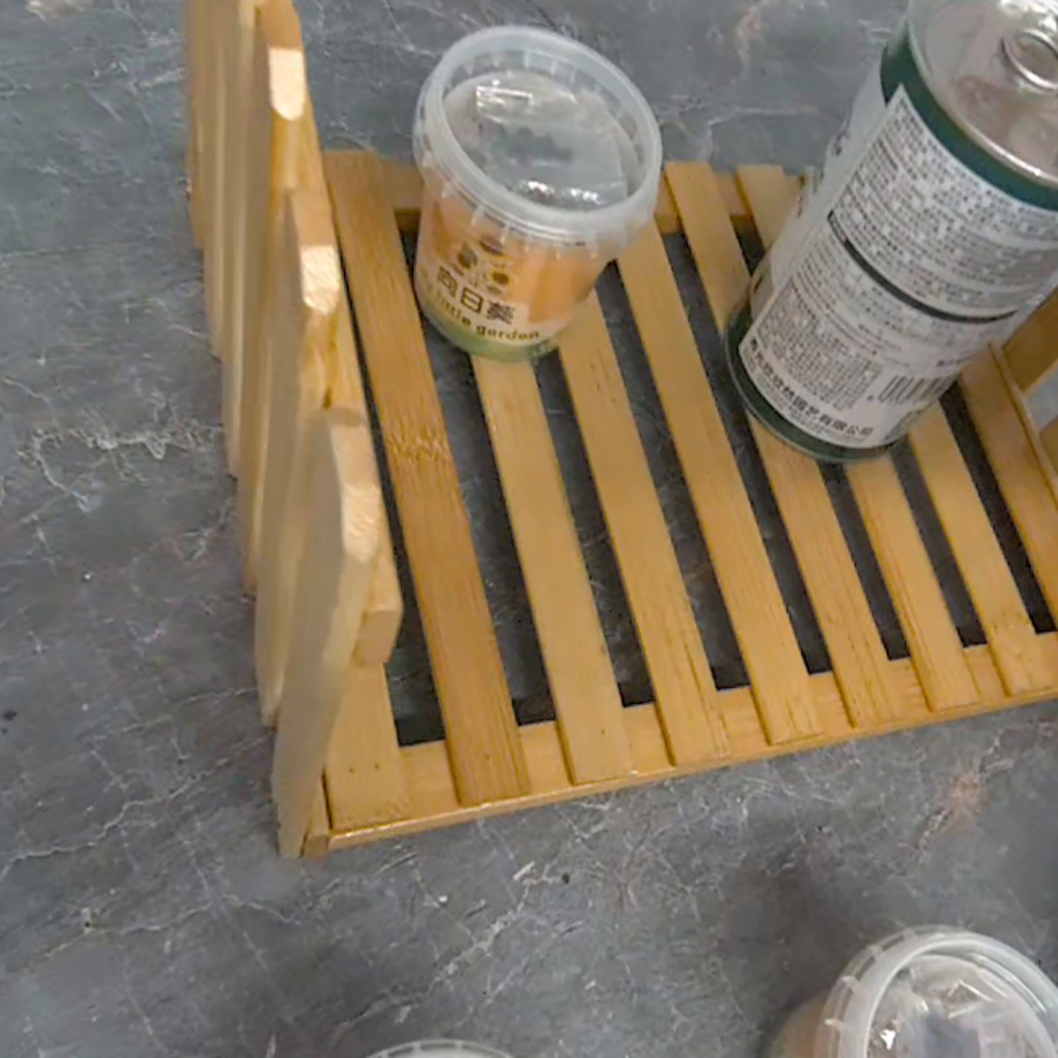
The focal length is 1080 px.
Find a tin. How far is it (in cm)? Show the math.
Position in the image: (999, 134)
Endpoints: (826, 161), (1053, 288)
Size in the image = sqrt((1053 - 826)^2 + (288 - 161)^2) = 260 px
Actual size ≈ 7.0 cm
Distance from the camera = focal length * actual size / size in the image = 1080 * 7.0 / 260 = 29.1 cm
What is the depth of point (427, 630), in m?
0.298
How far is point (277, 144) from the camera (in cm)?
17.1
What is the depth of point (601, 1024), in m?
0.290
